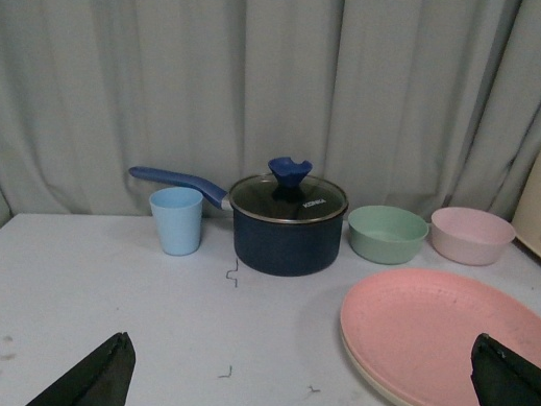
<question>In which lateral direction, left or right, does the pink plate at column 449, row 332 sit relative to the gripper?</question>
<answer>right</answer>
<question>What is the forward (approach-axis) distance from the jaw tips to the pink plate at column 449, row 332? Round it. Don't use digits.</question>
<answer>twenty-nine centimetres</answer>
